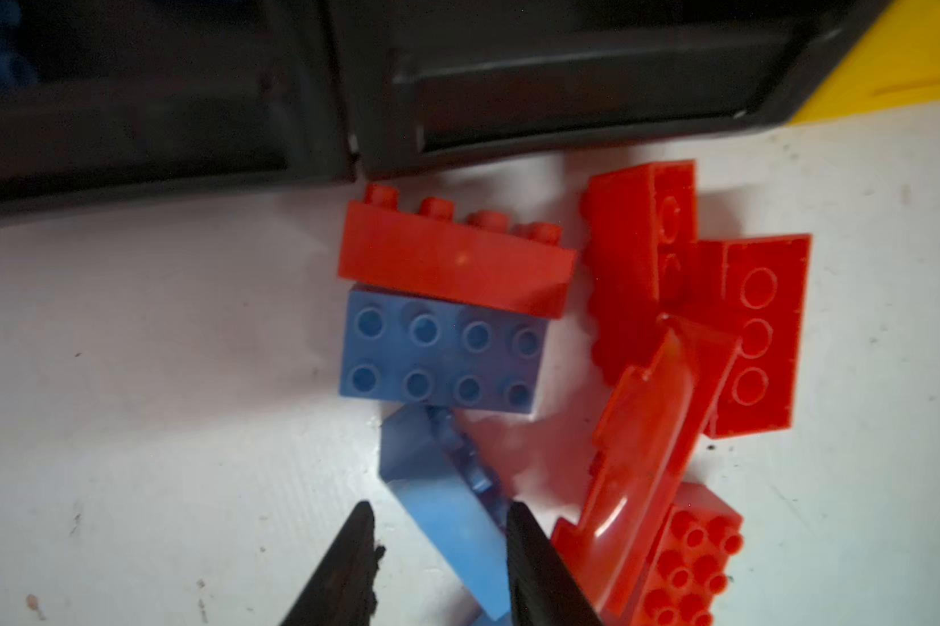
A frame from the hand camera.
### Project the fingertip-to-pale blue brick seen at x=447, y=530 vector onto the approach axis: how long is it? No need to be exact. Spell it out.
one centimetre

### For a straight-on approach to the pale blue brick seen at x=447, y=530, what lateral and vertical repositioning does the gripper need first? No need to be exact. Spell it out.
zero centimetres right, two centimetres down

